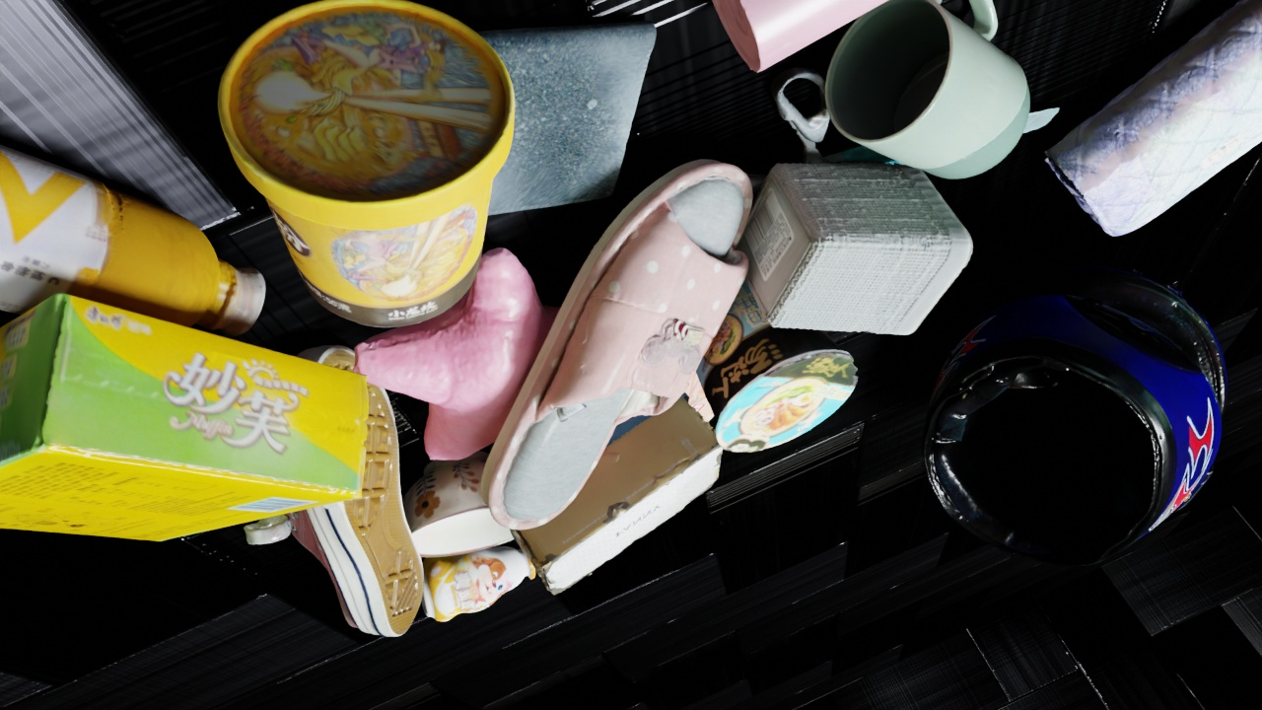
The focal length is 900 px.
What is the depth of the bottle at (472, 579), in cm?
86.5
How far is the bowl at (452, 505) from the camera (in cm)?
72.5
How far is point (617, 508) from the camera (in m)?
0.66
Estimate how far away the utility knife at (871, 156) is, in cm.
63.8
